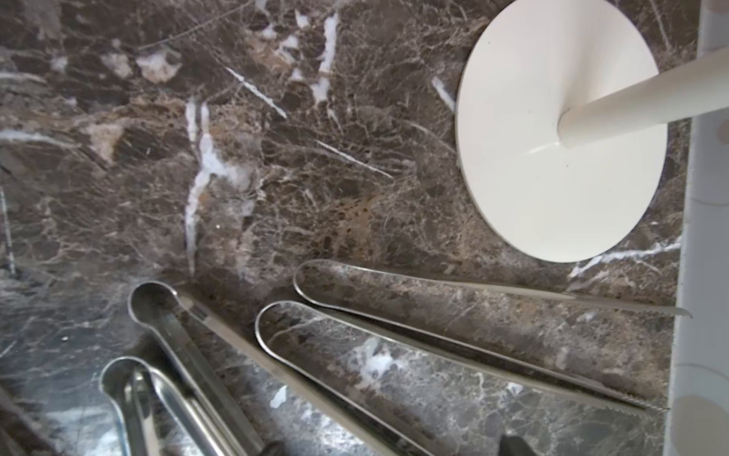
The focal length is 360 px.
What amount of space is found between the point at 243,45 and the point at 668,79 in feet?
0.58

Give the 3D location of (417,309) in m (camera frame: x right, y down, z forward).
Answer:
(0.029, 0.040, 0.187)

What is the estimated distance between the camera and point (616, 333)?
211mm

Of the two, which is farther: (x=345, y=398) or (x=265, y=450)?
(x=345, y=398)

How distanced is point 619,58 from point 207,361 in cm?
26.6

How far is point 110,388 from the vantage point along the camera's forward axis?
159mm

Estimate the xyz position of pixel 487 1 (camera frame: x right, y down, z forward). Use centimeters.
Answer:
(6.6, -11.0, 19.1)

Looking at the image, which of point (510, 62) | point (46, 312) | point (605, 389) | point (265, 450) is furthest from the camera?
point (605, 389)

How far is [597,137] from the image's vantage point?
17.6 cm

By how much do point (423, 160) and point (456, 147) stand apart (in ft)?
0.07

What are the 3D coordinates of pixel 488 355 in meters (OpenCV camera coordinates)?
(0.071, 0.068, 0.195)

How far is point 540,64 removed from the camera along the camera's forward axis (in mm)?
193

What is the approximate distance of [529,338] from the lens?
0.655 ft

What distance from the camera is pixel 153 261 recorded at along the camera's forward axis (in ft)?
0.54

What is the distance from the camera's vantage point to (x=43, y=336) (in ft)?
0.51

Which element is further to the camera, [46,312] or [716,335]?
[716,335]

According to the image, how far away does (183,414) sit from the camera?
0.531 ft

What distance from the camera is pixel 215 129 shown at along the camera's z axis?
168 millimetres

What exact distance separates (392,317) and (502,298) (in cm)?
6.5

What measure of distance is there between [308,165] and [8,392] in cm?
14.9

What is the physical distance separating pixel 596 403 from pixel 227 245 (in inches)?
9.17

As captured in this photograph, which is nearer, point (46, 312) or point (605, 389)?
point (46, 312)

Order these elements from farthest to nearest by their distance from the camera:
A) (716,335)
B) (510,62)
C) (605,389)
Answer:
(716,335) → (605,389) → (510,62)
